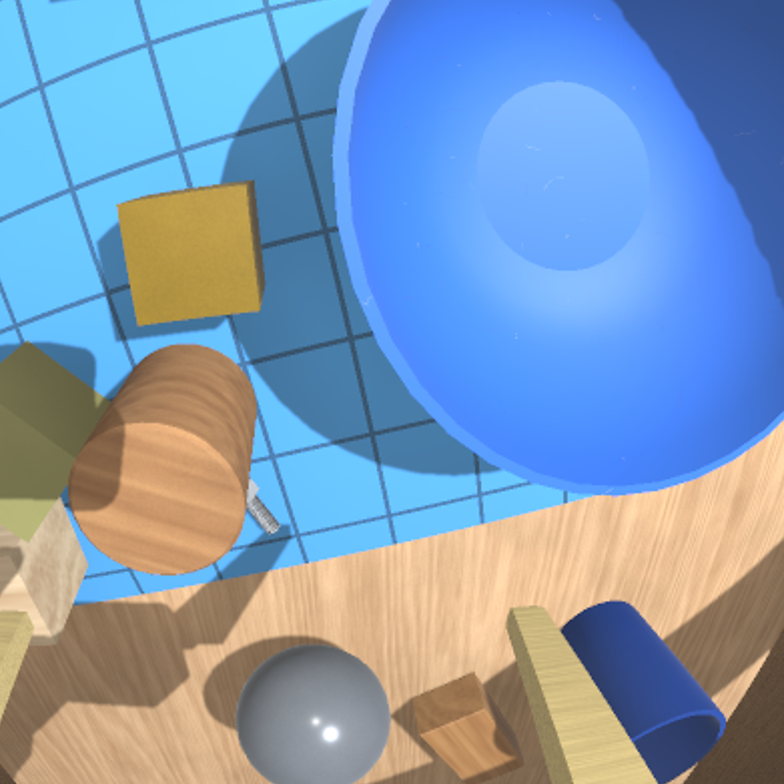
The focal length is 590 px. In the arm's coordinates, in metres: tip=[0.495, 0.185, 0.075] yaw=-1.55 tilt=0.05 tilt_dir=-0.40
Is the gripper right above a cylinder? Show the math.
Cylinder: at (169, 464)
Where the gripper would land: (273, 402)
Offset right in the image ≈ -0.023 m
Offset up in the image ≈ 0.012 m (as if seen from straight overhead; perspective puts the point's pixel below the landing spot)
Image right, in the arm's axes = (cos(yaw), sin(yaw)) = (cos(-1.55), sin(-1.55)) = (0.021, -1.000)
Image up, in the arm's axes = (-sin(yaw), cos(yaw)) = (1.000, 0.021)
Move = offset right × image right + offset up × image up = -0.023 × (0.021, -1.000) + 0.012 × (1.000, 0.021) = (0.012, 0.023) m
Goal = tip + move = (0.495, 0.185) + (0.012, 0.023) = (0.507, 0.208) m
Length of the move = √(0.012² + 0.023²) = 0.026 m
Lined up (within 0.02 m)? 0.026 ≥ 0.02, so no
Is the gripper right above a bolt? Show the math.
Bolt: at (259, 510)
Where the gripper would land: (273, 402)
Offset right in the image ≈ -0.007 m
Offset up in the image ≈ -0.039 m
Image right, in the arm's axes = (cos(yaw), sin(yaw)) = (cos(-1.55), sin(-1.55)) = (0.021, -1.000)
Image up, in the arm's axes = (-sin(yaw), cos(yaw)) = (1.000, 0.021)
Move = offset right × image right + offset up × image up = -0.007 × (0.021, -1.000) + (-0.039) × (1.000, 0.021) = (-0.039, 0.006) m
Goal = tip + move = (0.495, 0.185) + (-0.039, 0.006) = (0.456, 0.191) m
Length of the move = √((-0.039)² + 0.006²) = 0.039 m
Lined up (within 0.02 m)? 0.039 ≥ 0.02, so no
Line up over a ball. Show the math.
Ball: at (313, 718)
Where the gripper would land: (273, 402)
Offset right in the image ≈ 0.010 m
Offset up in the image ≈ -0.105 m
Image right, in the arm's axes = (cos(yaw), sin(yaw)) = (cos(-1.55), sin(-1.55)) = (0.021, -1.000)
Image up, in the arm's axes = (-sin(yaw), cos(yaw)) = (1.000, 0.021)
Move = offset right × image right + offset up × image up = 0.010 × (0.021, -1.000) + (-0.105) × (1.000, 0.021) = (-0.105, -0.012) m
Goal = tip + move = (0.495, 0.185) + (-0.105, -0.012) = (0.390, 0.173) m
Length of the move = √((-0.105)² + (-0.012)²) = 0.106 m
Lined up before the move (within 0.02 m)? 0.106 ≥ 0.02, so no
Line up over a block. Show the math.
Block: at (193, 253)
Where the gripper would land: (273, 402)
Offset right in the image ≈ -0.017 m
Offset up in the image ≈ 0.057 m
Image right, in the arm's axes = (cos(yaw), sin(yaw)) = (cos(-1.55), sin(-1.55)) = (0.021, -1.000)
Image up, in the arm's axes = (-sin(yaw), cos(yaw)) = (1.000, 0.021)
Move = offset right × image right + offset up × image up = -0.017 × (0.021, -1.000) + 0.057 × (1.000, 0.021) = (0.057, 0.018) m
Goal = tip + move = (0.495, 0.185) + (0.057, 0.018) = (0.552, 0.203) m
Length of the move = √(0.057² + 0.018²) = 0.060 m
Lined up before the move (within 0.02 m)? 0.060 ≥ 0.02, so no
